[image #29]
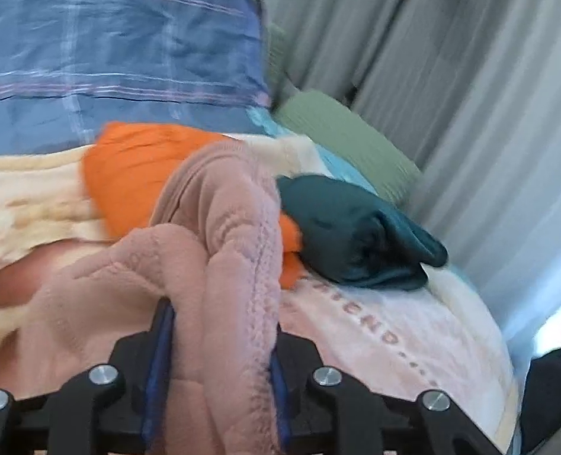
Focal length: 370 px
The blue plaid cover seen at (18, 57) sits 0.66 m from the camera.
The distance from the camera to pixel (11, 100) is 0.65 m.
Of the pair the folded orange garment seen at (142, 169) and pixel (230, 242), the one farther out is the folded orange garment seen at (142, 169).
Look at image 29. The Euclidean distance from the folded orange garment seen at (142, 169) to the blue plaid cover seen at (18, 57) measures 0.60 m.
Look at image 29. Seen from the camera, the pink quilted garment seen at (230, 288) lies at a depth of 0.10 m.
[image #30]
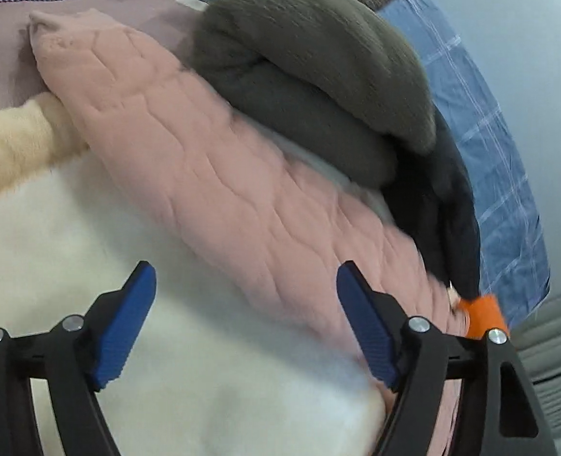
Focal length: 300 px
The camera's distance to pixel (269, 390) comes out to 0.15 m.
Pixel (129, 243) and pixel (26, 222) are 0.05 m apart.
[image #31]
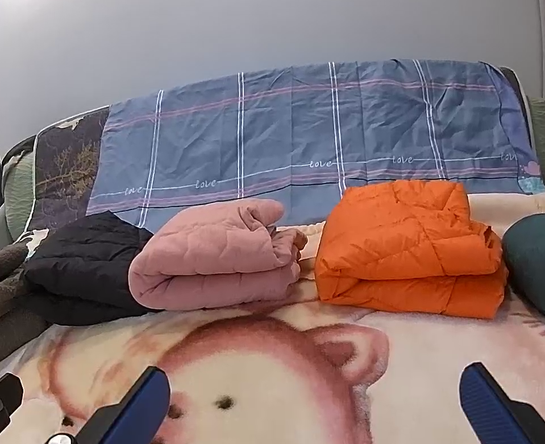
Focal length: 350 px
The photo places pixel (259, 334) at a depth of 0.39 m.
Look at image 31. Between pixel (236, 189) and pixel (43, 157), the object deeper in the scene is pixel (43, 157).
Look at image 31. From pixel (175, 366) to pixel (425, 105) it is 1.05 m.
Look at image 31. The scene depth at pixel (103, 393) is 0.34 m.
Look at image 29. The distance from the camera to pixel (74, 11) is 0.73 m.
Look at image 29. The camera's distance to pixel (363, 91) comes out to 1.28 m.
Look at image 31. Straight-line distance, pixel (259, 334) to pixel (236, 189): 0.73 m.
